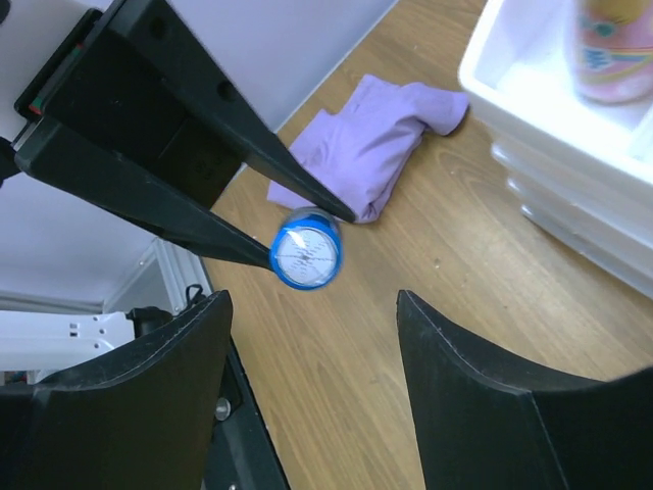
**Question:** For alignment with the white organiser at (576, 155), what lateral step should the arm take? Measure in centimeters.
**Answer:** right by 13.2

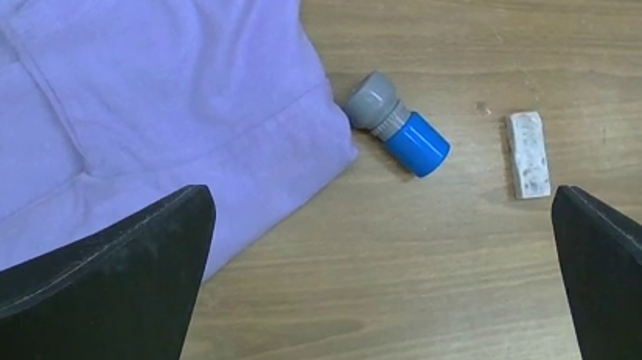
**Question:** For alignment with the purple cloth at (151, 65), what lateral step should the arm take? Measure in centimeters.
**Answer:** left by 12.3

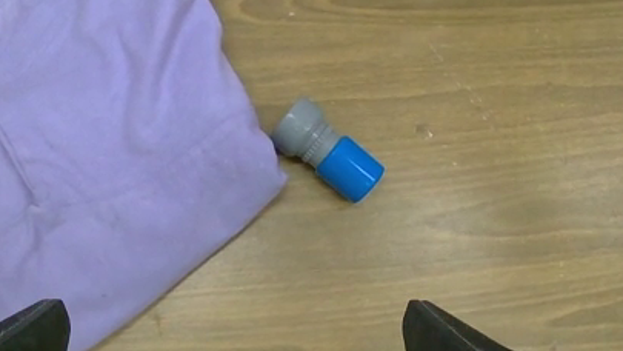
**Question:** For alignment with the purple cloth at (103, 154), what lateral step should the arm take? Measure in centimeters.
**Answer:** left by 7.8

